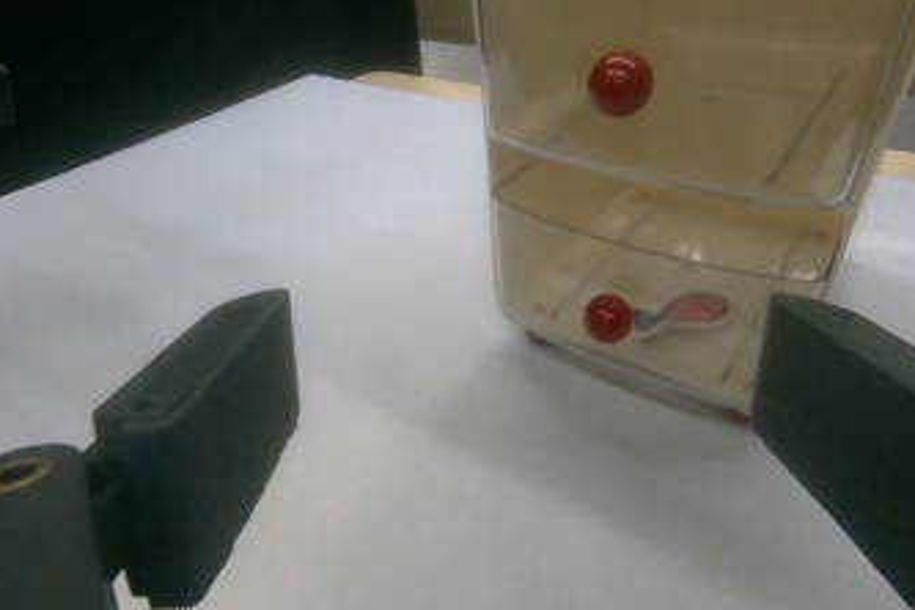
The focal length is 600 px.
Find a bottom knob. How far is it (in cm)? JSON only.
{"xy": [605, 317], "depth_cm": 20.1}
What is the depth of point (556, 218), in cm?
22.1
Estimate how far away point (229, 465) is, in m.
0.075
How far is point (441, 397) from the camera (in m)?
0.258
